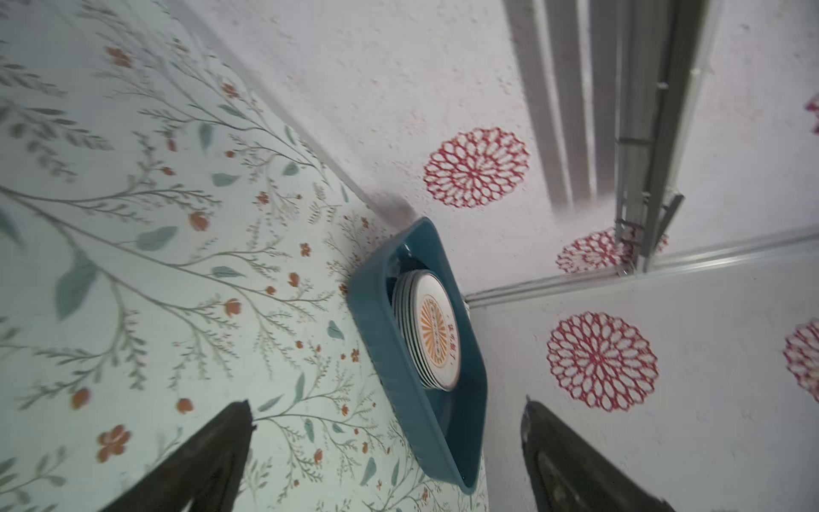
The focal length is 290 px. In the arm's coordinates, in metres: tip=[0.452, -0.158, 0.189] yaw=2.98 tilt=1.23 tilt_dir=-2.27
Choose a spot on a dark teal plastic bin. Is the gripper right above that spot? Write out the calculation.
Dark teal plastic bin: pixel (422, 408)
Spot straight below the gripper: (145, 418)
Error right in the image ≈ 0.269 m
Error up in the image ≈ 0.006 m
Image right, in the arm's axes = (cos(yaw), sin(yaw)) = (cos(2.98), sin(2.98)) = (-0.987, 0.161)
Image up, in the arm's axes = (-sin(yaw), cos(yaw)) = (-0.161, -0.987)
Move = error right × image right + error up × image up = 0.269 × (-0.987, 0.161) + 0.006 × (-0.161, -0.987) = (-0.266, 0.037) m
New position = tip + move = (0.452, -0.158) + (-0.266, 0.037) = (0.186, -0.121) m
Distance to move = √((-0.266)² + 0.037²) = 0.269 m
Lined up (within 0.02 m)? 0.269 ≥ 0.02, so no
